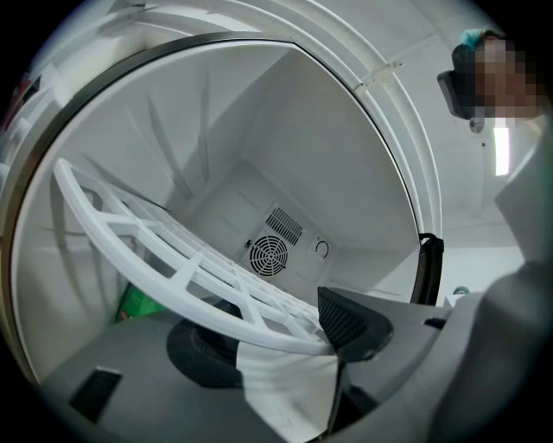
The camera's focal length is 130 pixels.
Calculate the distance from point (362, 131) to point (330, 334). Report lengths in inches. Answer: 7.5 inches
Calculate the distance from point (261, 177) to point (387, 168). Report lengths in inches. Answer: 8.6 inches
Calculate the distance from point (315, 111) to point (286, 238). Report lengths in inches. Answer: 9.0 inches
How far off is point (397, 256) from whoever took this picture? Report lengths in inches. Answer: 8.0 inches
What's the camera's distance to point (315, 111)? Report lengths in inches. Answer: 4.7 inches
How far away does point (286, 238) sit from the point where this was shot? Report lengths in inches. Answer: 11.0 inches
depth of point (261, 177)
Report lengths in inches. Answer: 10.3 inches
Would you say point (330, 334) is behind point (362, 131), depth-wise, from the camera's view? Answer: no
